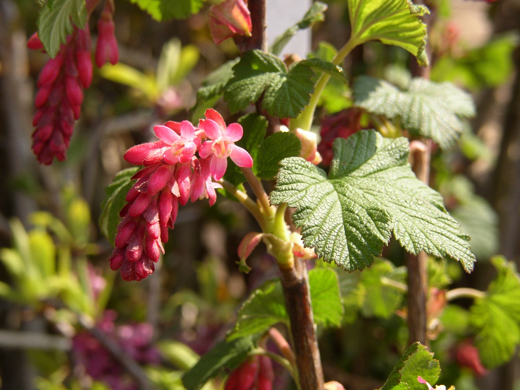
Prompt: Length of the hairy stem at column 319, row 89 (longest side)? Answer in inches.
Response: 0.8

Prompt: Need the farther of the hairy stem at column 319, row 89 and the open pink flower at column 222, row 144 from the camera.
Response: hairy stem

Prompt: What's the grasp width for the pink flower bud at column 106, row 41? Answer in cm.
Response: 0.4

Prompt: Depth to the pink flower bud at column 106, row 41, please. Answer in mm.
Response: 133

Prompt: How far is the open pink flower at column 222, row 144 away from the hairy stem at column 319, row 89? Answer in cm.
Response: 2.9

